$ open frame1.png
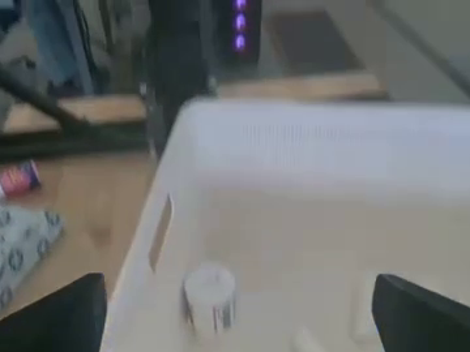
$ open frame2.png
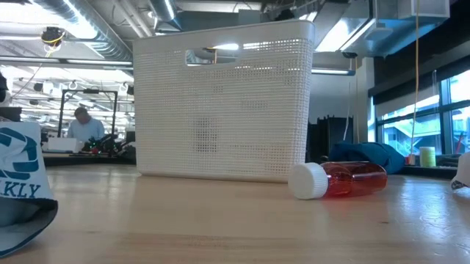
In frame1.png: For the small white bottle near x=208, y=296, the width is 5.1 cm.
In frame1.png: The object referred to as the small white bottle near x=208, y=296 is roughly 7.8 cm long.
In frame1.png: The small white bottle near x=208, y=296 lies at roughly 41.8 cm from the camera.
